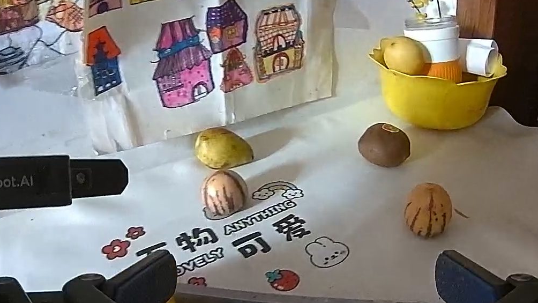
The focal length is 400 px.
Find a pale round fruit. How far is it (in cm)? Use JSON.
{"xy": [403, 54], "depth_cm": 50.9}
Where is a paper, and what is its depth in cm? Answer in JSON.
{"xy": [204, 30], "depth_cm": 47.5}
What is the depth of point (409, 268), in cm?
35.5
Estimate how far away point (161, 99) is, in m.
0.484
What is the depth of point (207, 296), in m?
0.314
